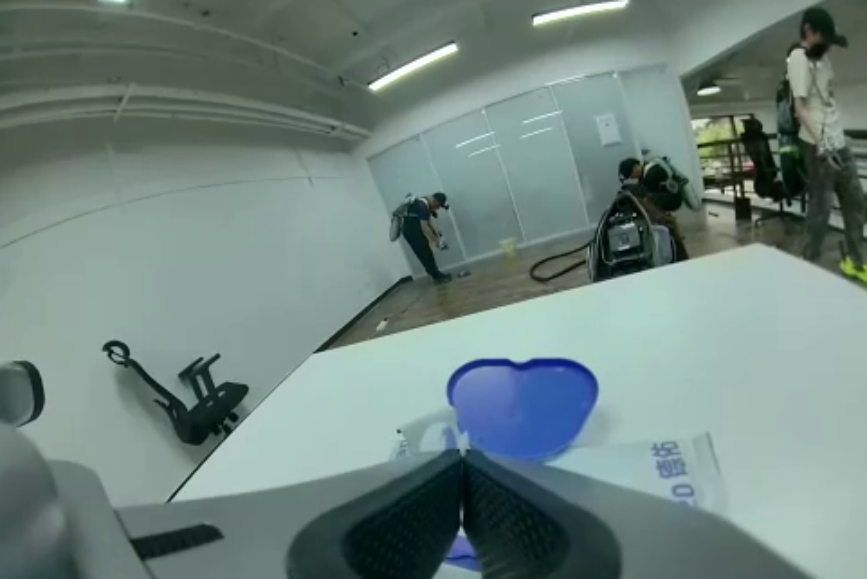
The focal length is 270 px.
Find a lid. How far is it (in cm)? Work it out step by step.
Location: (523, 403)
Edge pixels: (453, 409), (592, 409)
Size in pixels = 592 - 453 = 139 px
True size: about 9.7 cm
Depth = focal length * true size / size in pixels = 270 * 9.7 / 139 = 18.8 cm
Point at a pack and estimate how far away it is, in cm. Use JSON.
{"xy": [673, 471], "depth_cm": 11.2}
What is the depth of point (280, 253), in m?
2.576
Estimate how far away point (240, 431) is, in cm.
33.8
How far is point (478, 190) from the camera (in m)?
3.960
